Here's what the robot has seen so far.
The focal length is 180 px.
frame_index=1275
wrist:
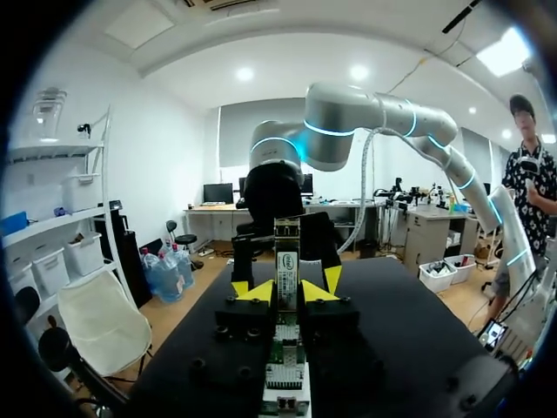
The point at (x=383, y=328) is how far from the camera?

30.4 centimetres.

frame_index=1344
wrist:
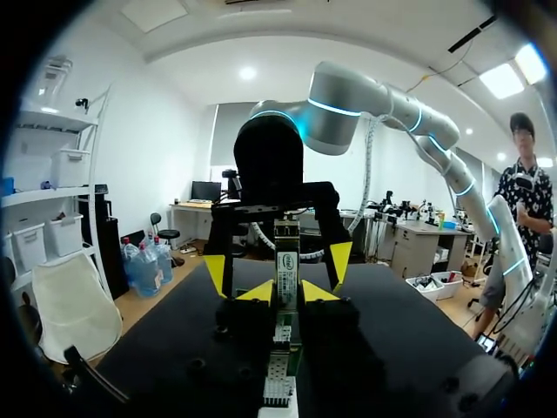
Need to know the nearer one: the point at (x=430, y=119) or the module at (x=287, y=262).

The module at (x=287, y=262).

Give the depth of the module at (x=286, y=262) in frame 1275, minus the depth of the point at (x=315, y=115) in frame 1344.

-16.7 centimetres.

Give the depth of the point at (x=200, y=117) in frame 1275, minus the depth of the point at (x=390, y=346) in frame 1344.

251.3 centimetres.

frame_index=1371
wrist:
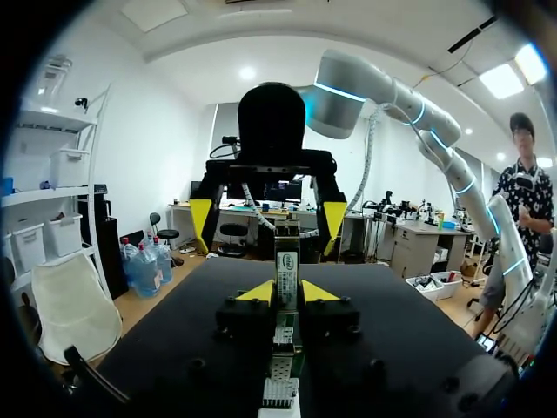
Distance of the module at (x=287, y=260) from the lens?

10.0 centimetres.

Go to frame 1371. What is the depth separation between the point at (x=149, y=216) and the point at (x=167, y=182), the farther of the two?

48.6 centimetres.

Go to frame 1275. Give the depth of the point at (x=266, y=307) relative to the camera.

7.6 centimetres.

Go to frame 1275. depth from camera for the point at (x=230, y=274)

60.0 centimetres.

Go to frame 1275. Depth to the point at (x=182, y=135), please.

237.6 centimetres.

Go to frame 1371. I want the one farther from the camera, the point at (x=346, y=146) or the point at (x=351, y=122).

The point at (x=346, y=146).

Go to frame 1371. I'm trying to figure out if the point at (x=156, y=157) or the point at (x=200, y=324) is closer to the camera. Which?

The point at (x=200, y=324).

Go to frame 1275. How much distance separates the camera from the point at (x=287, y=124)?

34.8 centimetres.

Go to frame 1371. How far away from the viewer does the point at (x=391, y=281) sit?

49.4 centimetres.

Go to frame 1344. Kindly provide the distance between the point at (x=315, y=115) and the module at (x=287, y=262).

25.6 centimetres.

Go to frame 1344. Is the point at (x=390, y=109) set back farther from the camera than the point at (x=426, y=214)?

No.

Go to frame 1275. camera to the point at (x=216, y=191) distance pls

310.3 centimetres.

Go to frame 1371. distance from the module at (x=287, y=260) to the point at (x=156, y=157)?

268.8 centimetres.

